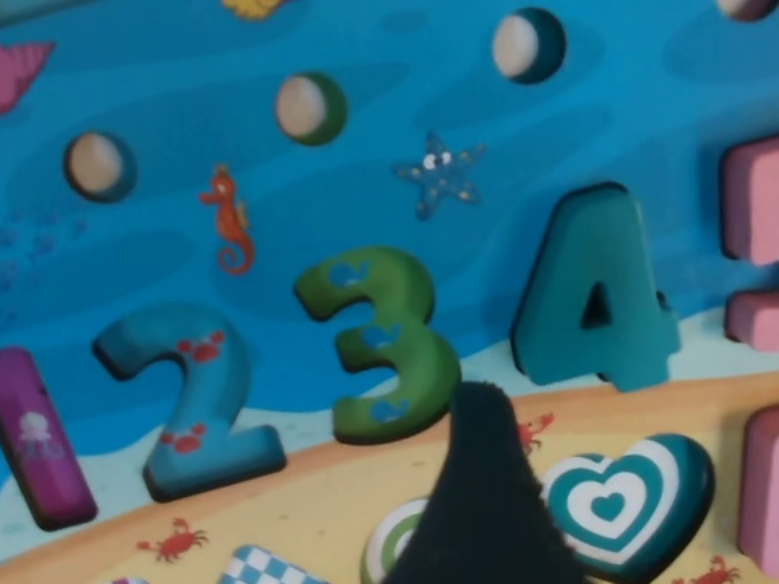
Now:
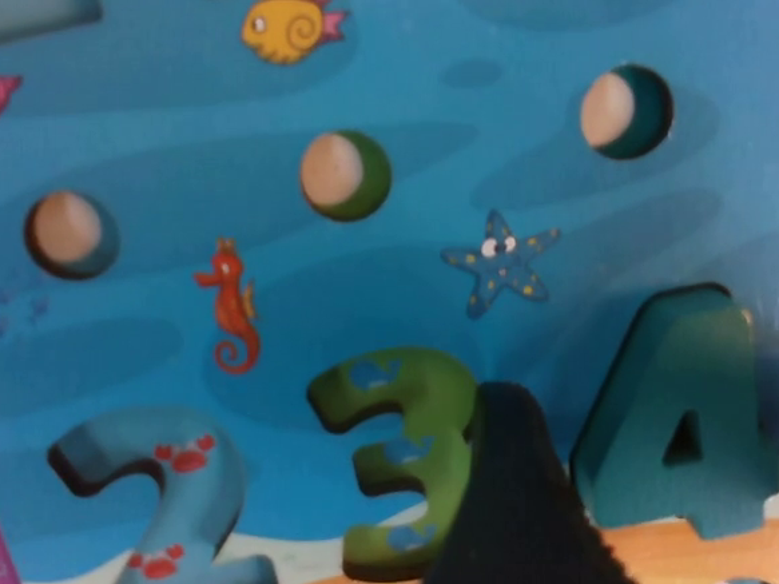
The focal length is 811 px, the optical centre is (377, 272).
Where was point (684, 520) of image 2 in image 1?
[606, 379]
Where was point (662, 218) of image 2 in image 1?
[566, 130]
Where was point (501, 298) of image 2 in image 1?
[443, 203]
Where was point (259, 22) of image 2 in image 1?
out of view
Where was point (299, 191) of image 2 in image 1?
[276, 124]
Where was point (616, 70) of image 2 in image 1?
[517, 12]
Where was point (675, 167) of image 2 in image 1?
[573, 88]
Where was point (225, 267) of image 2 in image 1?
[221, 188]
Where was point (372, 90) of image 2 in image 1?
[327, 38]
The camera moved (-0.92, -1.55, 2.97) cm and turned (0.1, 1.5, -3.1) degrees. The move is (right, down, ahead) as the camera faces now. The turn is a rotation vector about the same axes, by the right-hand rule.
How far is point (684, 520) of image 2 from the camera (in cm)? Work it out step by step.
Same point in image 1: (606, 379)
Lens distortion: small
Without the rotation = (606, 379) rotated by (-0.1, -1.5, 3.1) degrees = (577, 391)
Shift in y = 391 - 520 = -129 px
Pixels from centre = 391 - 272 = 119 px
Depth = (focal length * move down - pixels from centre * move ahead) / shift = (811 * (-1.55) - 119 * 2.97) / (-129) = (-1257.05 - 353.43) / (-129) = -1610.48 / (-129) = 12.5 cm
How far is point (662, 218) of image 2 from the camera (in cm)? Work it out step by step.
Same point in image 1: (566, 130)
Lens distortion: small
Without the rotation = (566, 130) rotated by (-0.1, -1.5, 3.1) degrees = (551, 142)
Shift in x = 551 - 662 = -111 px
Pixels from centre = 551 - 377 = 174 px
Depth = (focal length * move right - pixels from centre * move ahead) / shift = (811 * (-0.92) - 174 * 2.97) / (-111) = (-746.12 - 516.78) / (-111) = -1262.9 / (-111) = 11.4 cm
